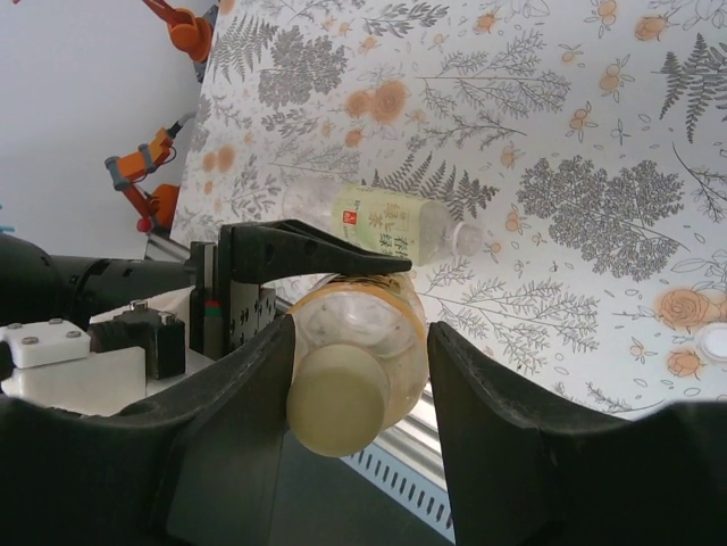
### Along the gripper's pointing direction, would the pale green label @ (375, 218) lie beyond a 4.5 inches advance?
yes

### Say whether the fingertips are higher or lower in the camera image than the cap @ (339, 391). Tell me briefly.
The fingertips are higher in the camera image.

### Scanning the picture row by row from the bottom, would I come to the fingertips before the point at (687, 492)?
No.

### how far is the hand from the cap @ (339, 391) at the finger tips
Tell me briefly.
The Euclidean distance from the gripper fingertips to the cap @ (339, 391) is 26 millimeters.

